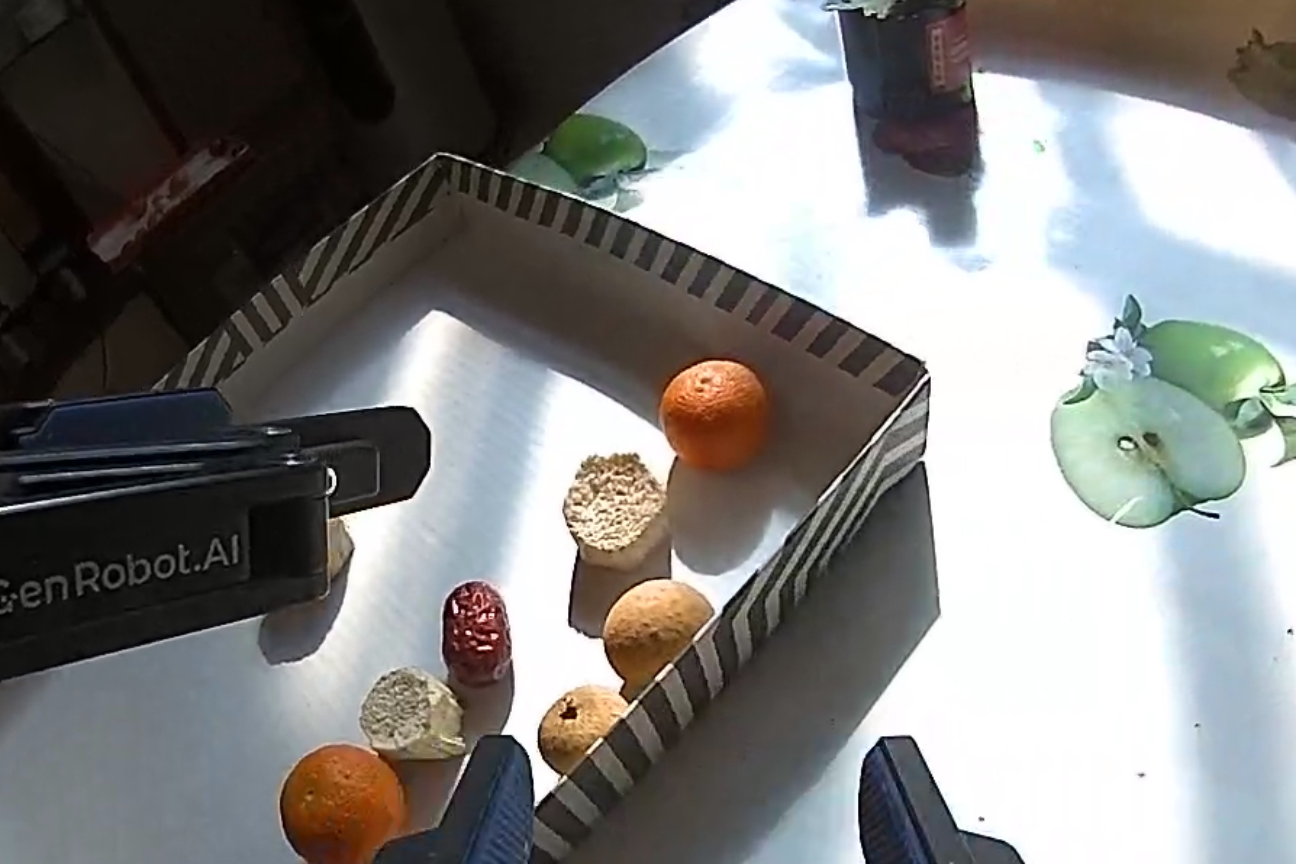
Operator: The beige chunk located at column 613, row 509 width, in mm?
Robot: 28
Operator: From where this photo was taken, how far away is the dull tan round fruit located at column 661, row 615, in mm?
Robot: 210
Operator: Range to the orange located at column 339, row 798, in mm?
Robot: 198
